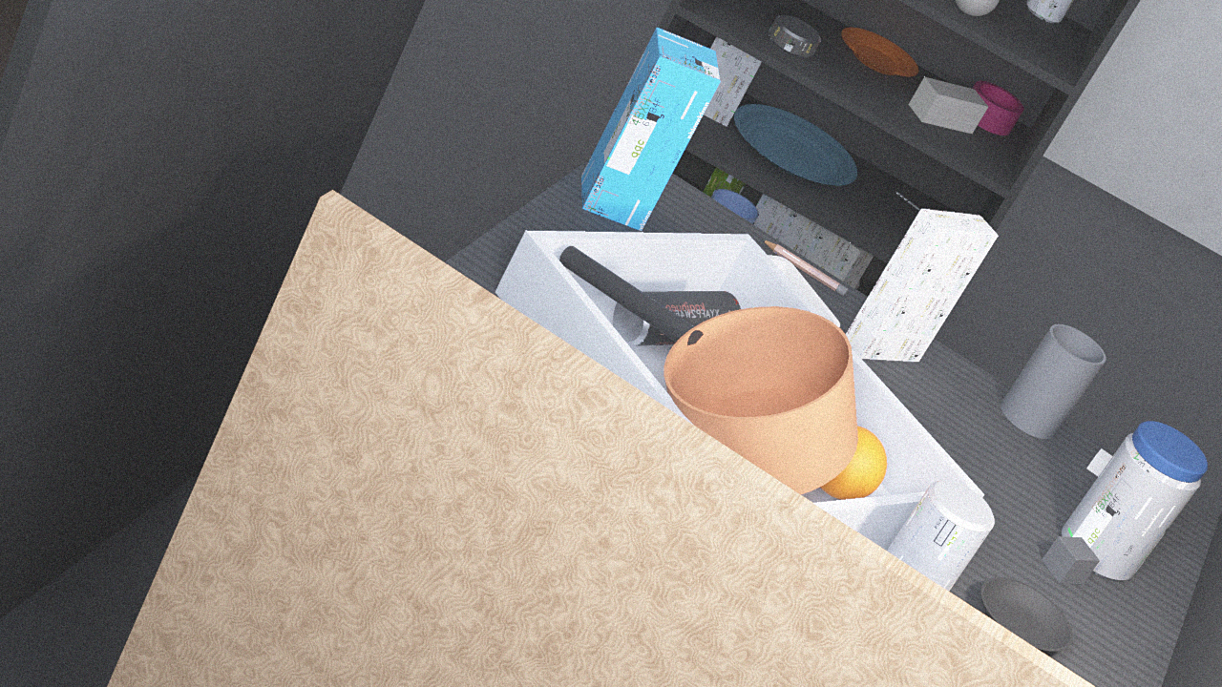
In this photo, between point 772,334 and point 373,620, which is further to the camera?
point 772,334

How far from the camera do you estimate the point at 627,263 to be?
7.263 feet

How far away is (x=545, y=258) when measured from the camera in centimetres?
209.1

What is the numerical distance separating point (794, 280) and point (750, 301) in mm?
148

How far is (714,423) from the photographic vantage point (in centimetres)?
194.0

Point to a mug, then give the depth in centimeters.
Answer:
(1053,381), 235.7 centimeters

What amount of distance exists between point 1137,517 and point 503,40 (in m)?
2.42

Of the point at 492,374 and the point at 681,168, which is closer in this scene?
the point at 492,374

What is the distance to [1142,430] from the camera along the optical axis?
2.17 m

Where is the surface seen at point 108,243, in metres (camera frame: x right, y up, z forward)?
(-0.489, 0.097, 2.158)

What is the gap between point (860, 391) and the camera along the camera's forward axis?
218.3 cm

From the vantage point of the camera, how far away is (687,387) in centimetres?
206.1

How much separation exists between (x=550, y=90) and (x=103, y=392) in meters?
1.99

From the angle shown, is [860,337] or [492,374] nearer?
[492,374]

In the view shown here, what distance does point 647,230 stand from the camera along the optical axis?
94.08 inches

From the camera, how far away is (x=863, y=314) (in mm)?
2361

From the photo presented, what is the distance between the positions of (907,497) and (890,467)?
13.9cm

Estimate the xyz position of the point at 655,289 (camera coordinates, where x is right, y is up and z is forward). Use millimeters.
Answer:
(45, 55, 2268)
